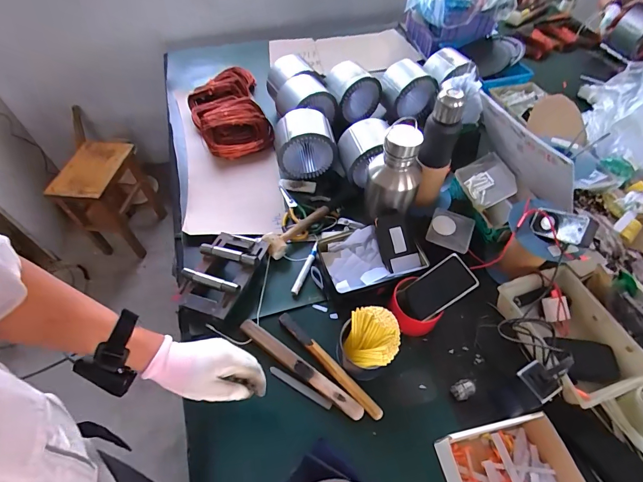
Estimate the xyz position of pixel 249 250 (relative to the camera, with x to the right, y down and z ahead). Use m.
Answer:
(-0.160, 0.020, 0.780)

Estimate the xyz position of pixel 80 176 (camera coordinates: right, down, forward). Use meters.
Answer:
(-1.020, -0.275, 1.483)

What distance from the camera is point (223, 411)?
0.623 meters

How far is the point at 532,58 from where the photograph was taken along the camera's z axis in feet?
4.556

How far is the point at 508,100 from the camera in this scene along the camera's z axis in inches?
44.23

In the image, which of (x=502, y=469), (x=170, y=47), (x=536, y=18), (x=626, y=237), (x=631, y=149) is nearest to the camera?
(x=502, y=469)

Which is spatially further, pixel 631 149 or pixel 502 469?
pixel 631 149

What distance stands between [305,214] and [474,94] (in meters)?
0.525

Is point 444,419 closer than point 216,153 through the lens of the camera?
Yes

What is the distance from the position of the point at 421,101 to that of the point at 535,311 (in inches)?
26.64

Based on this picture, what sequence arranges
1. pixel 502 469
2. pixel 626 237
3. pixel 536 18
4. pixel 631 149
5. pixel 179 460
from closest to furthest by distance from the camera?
pixel 502 469
pixel 626 237
pixel 631 149
pixel 179 460
pixel 536 18

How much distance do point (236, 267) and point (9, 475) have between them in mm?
573

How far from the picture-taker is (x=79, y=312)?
16.45 inches

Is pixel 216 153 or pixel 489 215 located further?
pixel 216 153

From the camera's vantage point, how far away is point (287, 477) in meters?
0.574

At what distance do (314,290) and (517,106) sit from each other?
88.8cm

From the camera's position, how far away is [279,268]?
804 millimetres

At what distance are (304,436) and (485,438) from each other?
1.014 feet

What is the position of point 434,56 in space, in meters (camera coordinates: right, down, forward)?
(0.358, -0.582, 1.108)

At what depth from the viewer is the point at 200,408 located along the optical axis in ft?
2.019

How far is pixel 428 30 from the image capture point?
1.320m

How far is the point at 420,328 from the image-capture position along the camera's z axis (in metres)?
0.687

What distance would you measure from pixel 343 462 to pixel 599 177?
963 millimetres
